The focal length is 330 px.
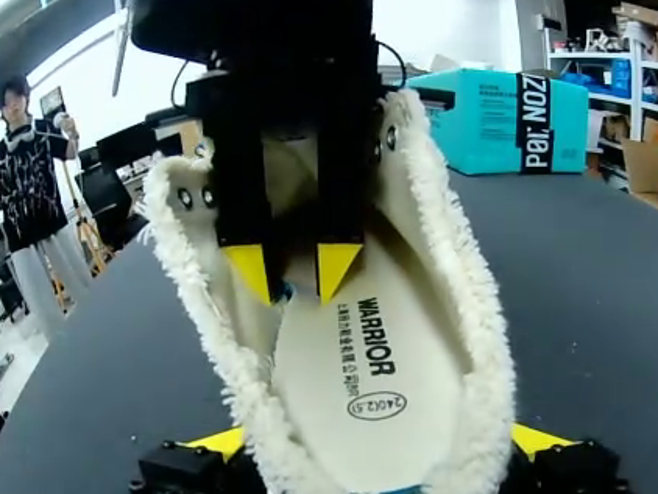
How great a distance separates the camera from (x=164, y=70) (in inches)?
105.85

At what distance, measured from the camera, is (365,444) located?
0.068 metres

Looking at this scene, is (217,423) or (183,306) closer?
(217,423)

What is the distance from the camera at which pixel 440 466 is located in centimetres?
5.6

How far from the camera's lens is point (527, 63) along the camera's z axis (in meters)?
2.806

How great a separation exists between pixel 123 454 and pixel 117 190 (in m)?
2.510

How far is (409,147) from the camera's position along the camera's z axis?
0.345 feet

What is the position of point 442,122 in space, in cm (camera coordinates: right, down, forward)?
(15.6, -18.7, 43.3)

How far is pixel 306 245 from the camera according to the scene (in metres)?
0.175

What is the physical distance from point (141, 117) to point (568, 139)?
3.537 meters

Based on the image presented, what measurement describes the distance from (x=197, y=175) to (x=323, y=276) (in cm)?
7.3

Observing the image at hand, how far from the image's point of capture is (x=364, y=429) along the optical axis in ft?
0.240

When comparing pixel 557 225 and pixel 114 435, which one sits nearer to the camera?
pixel 114 435

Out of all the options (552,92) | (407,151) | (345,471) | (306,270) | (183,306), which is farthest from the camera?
(552,92)

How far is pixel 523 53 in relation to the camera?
2780mm

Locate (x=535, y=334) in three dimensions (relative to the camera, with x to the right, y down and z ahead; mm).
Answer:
(97, 39, 129)

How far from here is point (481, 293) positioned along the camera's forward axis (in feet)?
0.256

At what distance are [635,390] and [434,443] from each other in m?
0.106

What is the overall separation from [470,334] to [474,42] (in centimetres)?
397.5

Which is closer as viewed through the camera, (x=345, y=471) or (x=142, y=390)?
(x=345, y=471)

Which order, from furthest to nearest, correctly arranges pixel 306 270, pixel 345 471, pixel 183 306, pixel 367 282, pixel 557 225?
1. pixel 557 225
2. pixel 183 306
3. pixel 306 270
4. pixel 367 282
5. pixel 345 471

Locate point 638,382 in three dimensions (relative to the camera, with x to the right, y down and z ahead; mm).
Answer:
(133, 53, 84)
